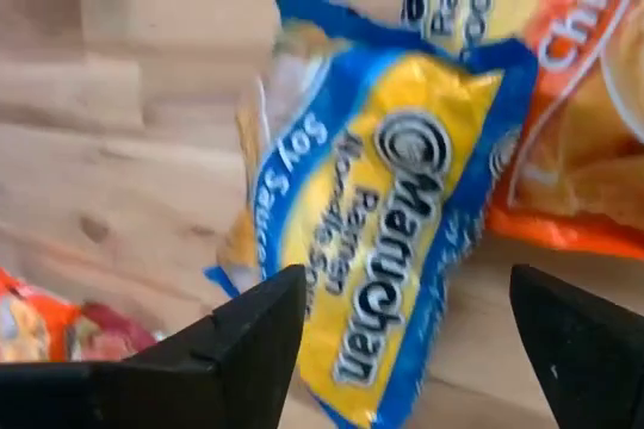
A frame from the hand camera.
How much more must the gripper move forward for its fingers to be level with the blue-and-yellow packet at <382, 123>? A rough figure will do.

2 centimetres.

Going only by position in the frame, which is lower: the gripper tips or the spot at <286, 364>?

The spot at <286, 364>.

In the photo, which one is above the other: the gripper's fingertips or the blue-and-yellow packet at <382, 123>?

The blue-and-yellow packet at <382, 123>.

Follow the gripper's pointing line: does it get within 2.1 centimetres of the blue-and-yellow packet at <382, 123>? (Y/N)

N.

